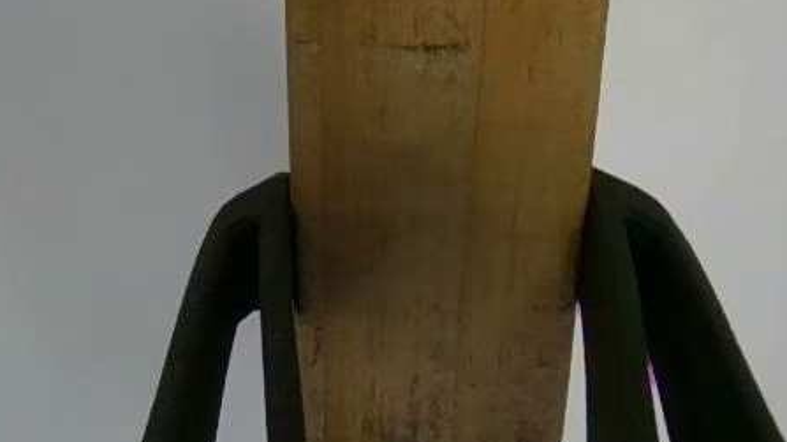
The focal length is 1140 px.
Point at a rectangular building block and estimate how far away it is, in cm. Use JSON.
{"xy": [446, 150], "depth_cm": 11.4}
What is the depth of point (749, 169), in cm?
26.4
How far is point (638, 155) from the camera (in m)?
0.26
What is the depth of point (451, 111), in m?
0.11
